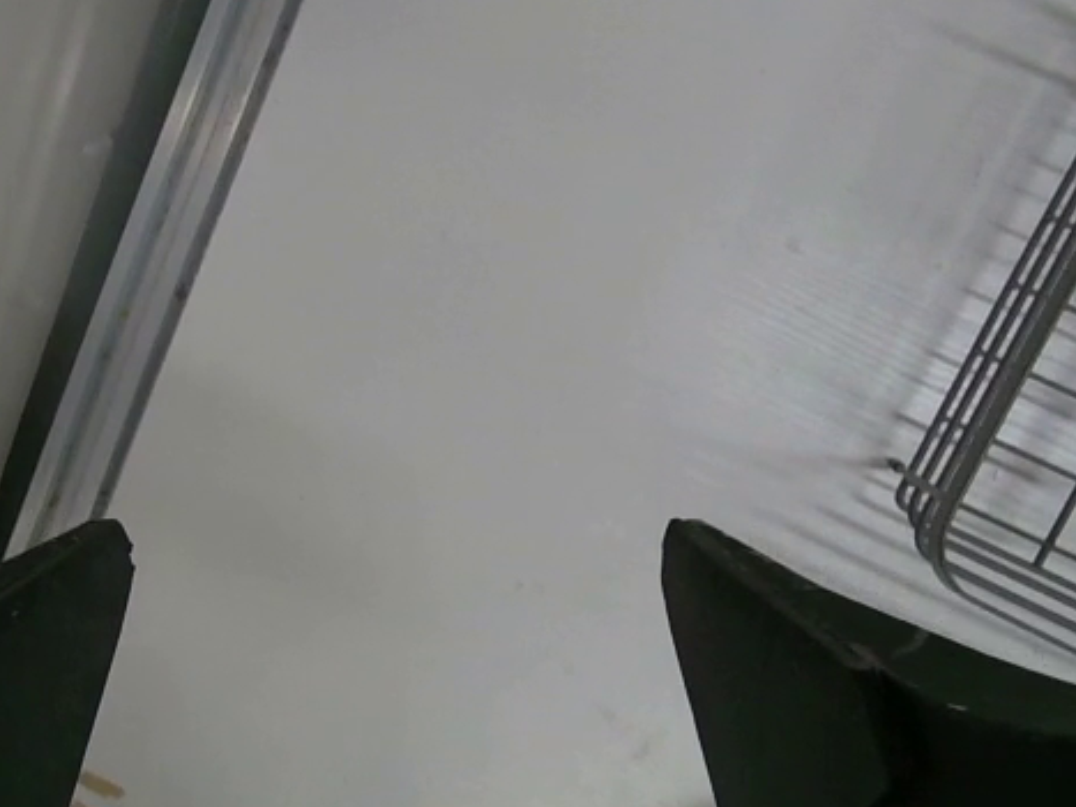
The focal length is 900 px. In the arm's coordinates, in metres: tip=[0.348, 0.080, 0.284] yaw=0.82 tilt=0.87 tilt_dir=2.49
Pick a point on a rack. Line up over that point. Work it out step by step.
Rack: pixel (1040, 430)
Spot straight below the gripper: (479, 457)
Gap right in the image ≈ 0.246 m
Gap up in the image ≈ 0.011 m
Image right, in the arm's axes = (cos(yaw), sin(yaw)) = (cos(0.82), sin(0.82)) = (0.682, 0.731)
Image up, in the arm's axes = (-sin(yaw), cos(yaw)) = (-0.731, 0.682)
Move = gap right × image right + gap up × image up = 0.246 × (0.682, 0.731) + 0.011 × (-0.731, 0.682) = (0.160, 0.187) m
Target = tip + move = (0.348, 0.080) + (0.160, 0.187) = (0.508, 0.267) m
Length of the move = √(0.160² + 0.187²) = 0.246 m
Lined up before moving (within 0.02 m)? 0.246 ≥ 0.02, so no
